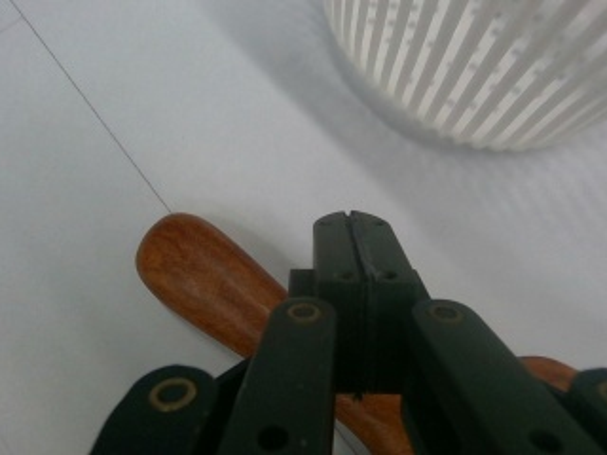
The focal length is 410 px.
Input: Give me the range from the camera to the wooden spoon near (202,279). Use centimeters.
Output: That's 13.1 cm.
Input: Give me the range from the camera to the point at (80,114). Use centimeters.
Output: That's 16.7 cm.
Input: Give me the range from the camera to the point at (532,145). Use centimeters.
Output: That's 13.9 cm.
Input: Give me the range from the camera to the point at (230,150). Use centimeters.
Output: That's 16.0 cm.
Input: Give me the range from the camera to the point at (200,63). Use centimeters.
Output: That's 16.8 cm.
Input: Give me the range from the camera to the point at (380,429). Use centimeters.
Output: That's 9.4 cm.
